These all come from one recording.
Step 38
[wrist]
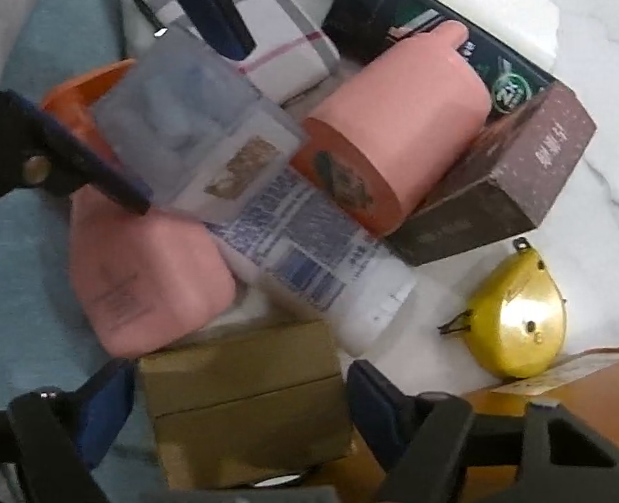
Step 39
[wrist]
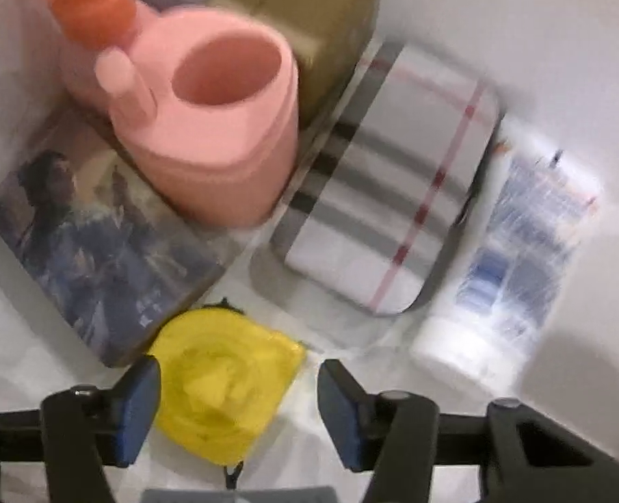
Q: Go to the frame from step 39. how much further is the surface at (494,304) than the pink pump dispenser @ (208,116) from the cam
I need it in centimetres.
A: 5.7
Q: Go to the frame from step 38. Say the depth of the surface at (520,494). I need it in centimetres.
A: 6.0
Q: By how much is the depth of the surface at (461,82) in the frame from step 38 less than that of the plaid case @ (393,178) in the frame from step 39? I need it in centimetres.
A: 2.5
